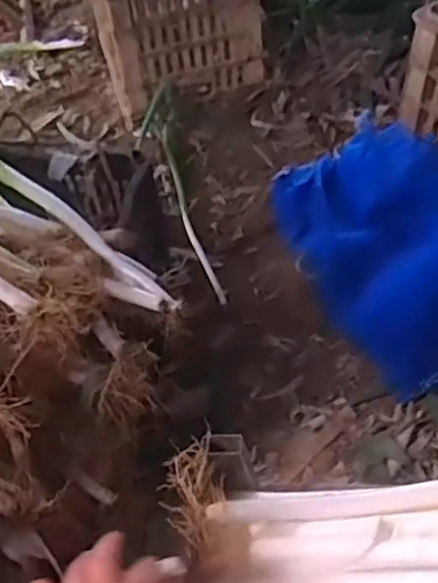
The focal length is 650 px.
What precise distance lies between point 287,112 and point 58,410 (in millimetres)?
1007

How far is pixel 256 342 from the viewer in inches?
44.07

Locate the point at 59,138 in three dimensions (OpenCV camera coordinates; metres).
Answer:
(-0.356, -0.333, 1.556)

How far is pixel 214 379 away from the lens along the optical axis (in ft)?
3.479

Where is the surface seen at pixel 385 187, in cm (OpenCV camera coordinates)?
(29.5, -17.8, 119.8)

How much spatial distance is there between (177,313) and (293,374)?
349 millimetres

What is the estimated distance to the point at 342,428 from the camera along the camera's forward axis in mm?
991

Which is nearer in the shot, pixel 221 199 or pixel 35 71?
pixel 221 199

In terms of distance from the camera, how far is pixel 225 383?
1062mm

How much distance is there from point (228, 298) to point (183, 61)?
60.0cm

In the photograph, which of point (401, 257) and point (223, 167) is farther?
point (223, 167)

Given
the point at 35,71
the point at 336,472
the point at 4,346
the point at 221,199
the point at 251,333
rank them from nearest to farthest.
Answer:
the point at 4,346
the point at 336,472
the point at 251,333
the point at 221,199
the point at 35,71

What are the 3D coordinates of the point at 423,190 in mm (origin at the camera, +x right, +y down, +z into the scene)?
(346, -166, 1146)

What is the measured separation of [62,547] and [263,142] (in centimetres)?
105.0

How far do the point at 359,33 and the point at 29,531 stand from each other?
57.24 inches

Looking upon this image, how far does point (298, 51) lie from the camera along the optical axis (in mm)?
1681

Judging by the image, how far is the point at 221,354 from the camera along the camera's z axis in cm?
108.3

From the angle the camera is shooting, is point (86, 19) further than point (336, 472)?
Yes

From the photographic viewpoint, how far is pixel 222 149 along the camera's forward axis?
149.1cm

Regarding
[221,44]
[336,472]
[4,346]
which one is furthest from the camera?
[221,44]

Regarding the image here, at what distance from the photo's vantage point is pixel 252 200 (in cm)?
136.7

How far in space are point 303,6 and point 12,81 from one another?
771 mm

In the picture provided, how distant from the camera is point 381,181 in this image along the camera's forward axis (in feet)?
3.978
